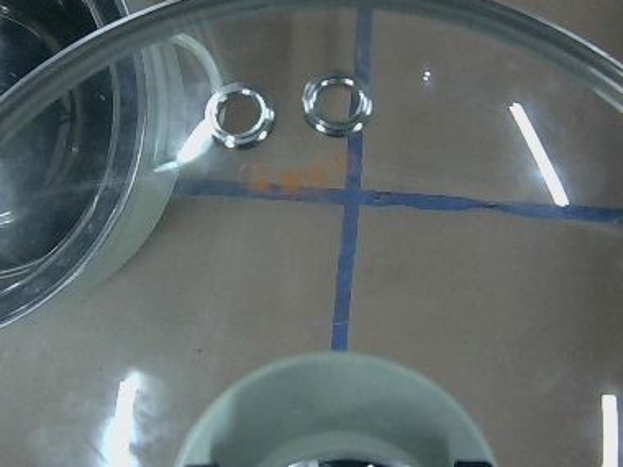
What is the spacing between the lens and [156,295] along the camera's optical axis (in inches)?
19.37

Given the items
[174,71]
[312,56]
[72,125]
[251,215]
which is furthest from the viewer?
[251,215]

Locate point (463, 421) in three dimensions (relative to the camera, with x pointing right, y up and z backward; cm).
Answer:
(3.0, -3.8, -15.4)

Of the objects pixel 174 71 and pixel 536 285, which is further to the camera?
pixel 536 285

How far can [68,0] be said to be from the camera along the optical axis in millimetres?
415

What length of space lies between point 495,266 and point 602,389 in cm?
10.8

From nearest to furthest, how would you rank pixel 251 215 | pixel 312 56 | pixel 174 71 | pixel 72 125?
1. pixel 174 71
2. pixel 72 125
3. pixel 312 56
4. pixel 251 215

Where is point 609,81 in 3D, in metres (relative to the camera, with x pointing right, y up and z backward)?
(0.074, 0.038, -0.191)

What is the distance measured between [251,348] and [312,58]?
0.623 feet

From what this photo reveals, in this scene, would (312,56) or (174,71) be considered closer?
(174,71)

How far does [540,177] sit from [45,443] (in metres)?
0.366

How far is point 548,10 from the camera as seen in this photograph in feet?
1.573

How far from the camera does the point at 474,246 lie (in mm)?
494

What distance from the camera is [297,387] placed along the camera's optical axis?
0.500ft

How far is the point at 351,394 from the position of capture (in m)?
0.151

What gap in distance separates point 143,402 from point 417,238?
0.209m

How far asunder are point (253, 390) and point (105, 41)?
9.5cm

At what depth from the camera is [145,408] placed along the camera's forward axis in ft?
1.629

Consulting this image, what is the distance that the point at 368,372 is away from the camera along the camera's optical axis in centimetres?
15.3

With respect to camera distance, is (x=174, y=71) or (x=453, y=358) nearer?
(x=174, y=71)

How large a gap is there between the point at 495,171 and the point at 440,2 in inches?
12.01

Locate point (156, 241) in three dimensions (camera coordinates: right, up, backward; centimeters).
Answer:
(-10.1, -0.5, -48.9)

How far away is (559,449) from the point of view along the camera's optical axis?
50.8 cm
